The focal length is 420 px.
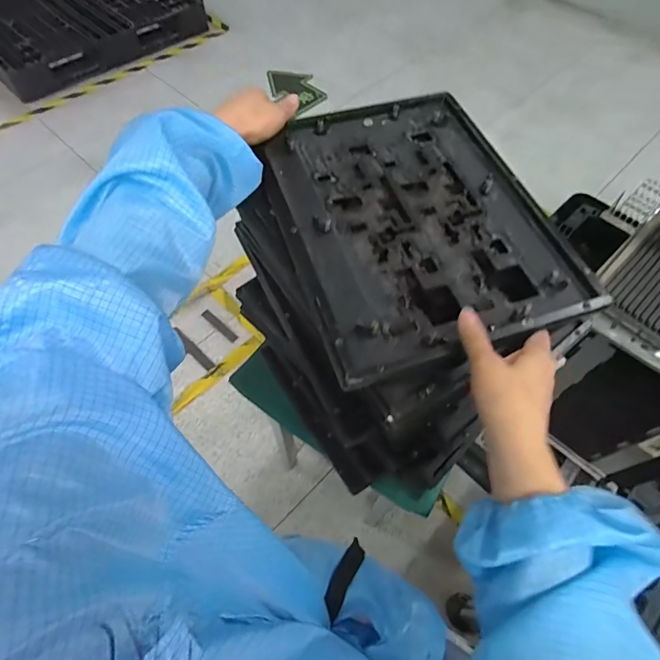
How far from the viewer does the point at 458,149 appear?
0.515 metres

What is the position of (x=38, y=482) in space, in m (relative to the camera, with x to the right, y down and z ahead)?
(-0.134, 0.070, 0.191)

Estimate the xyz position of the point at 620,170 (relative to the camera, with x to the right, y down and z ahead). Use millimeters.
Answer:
(1165, -637, 1721)

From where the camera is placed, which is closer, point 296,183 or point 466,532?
point 466,532

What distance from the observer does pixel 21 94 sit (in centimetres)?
178.2

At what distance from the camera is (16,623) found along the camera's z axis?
150 millimetres

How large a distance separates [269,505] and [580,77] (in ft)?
7.390

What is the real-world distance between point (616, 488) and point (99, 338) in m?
1.179

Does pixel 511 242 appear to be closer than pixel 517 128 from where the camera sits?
Yes

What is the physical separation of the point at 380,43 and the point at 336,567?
2.635m

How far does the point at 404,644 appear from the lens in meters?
0.499

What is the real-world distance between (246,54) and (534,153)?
1.468m

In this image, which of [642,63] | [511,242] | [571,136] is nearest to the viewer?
[511,242]

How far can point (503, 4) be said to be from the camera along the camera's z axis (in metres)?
2.218

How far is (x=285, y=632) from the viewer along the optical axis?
10.14 inches

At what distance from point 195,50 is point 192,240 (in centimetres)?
221.5

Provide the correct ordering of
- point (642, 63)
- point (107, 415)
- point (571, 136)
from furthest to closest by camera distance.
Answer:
1. point (642, 63)
2. point (571, 136)
3. point (107, 415)

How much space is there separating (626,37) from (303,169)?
2.460 meters

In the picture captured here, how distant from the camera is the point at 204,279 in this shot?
1492 mm

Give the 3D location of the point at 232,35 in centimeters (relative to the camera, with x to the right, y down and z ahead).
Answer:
(-48.9, -146.7, 213.1)

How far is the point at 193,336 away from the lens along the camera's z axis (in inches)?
54.45

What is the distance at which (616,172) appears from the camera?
171.9 cm
